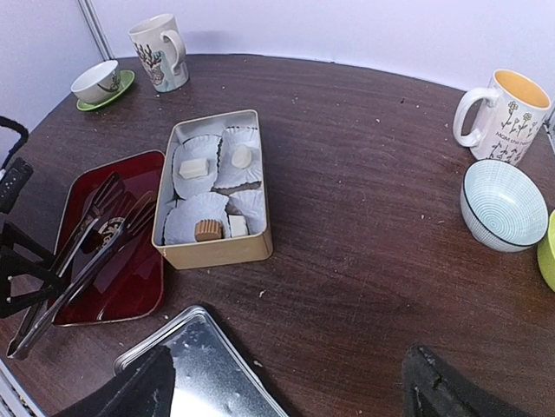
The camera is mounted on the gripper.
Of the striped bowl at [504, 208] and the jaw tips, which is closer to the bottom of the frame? the jaw tips
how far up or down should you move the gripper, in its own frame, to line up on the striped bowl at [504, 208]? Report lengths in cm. 2.8 cm down
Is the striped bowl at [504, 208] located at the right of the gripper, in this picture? yes
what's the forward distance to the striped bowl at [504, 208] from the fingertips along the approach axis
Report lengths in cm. ~19.5 cm
